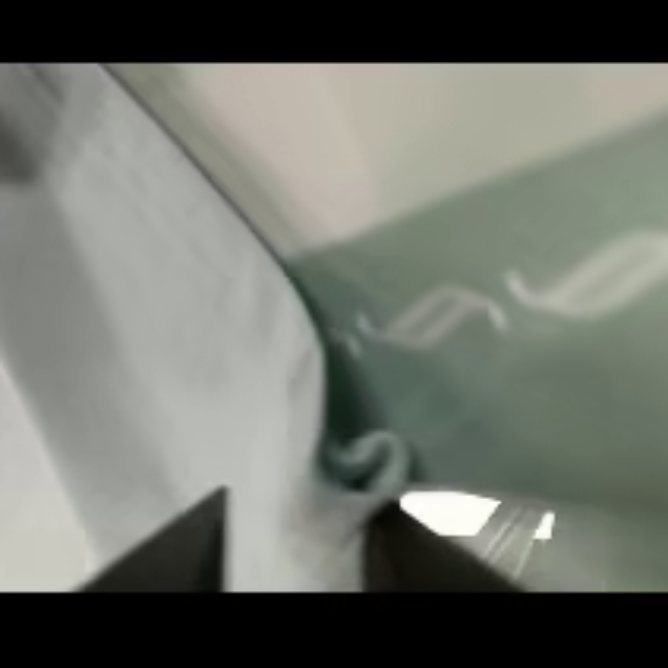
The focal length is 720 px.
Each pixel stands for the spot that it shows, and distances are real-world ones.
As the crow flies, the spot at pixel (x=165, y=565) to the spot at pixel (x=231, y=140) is 9.1 centimeters.
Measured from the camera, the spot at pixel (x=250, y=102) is 15.3 centimeters away.
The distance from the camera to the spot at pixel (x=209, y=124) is 16.1 centimeters.
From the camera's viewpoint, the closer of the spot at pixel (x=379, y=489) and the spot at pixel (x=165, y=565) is the spot at pixel (x=165, y=565).
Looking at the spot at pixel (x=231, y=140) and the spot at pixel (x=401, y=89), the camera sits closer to the spot at pixel (x=401, y=89).
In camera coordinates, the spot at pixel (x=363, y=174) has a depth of 14.6 centimeters.
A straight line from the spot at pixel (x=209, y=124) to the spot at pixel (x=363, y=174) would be 4.0 centimeters long.
